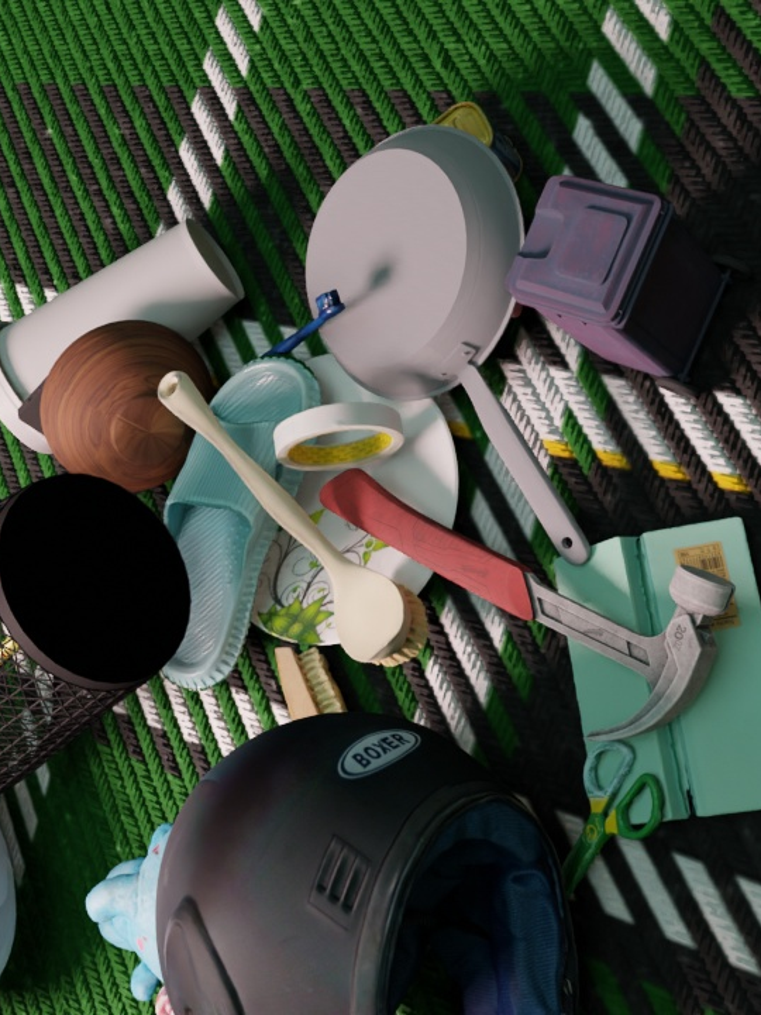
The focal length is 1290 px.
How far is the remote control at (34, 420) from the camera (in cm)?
109.7
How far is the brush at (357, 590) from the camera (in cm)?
93.2
